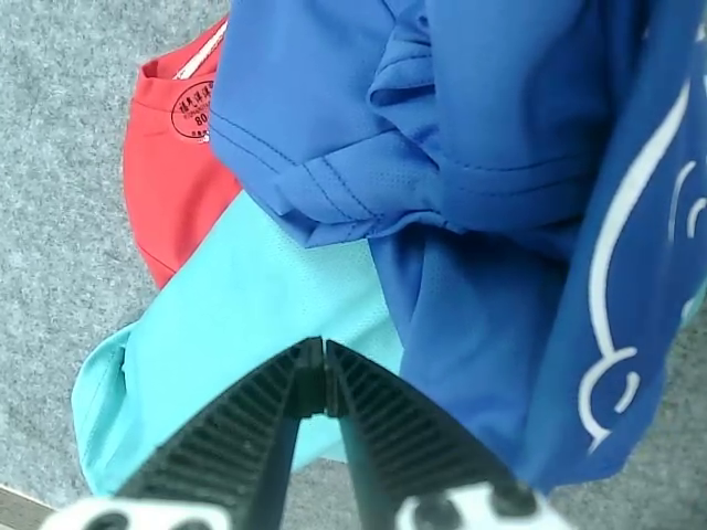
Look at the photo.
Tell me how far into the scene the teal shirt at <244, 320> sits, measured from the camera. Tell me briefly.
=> Depth: 202 millimeters.
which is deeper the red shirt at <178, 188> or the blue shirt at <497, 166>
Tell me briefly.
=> Looks like the red shirt.
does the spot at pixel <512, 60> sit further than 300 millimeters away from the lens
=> No
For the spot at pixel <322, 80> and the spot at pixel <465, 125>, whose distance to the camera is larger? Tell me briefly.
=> Looks like the spot at pixel <322, 80>.
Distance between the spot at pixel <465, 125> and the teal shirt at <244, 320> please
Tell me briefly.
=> About 125 millimeters apart.
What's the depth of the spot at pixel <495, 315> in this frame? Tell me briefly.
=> About 153 millimeters.
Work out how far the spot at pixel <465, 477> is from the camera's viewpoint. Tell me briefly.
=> Estimated at 81 millimeters.
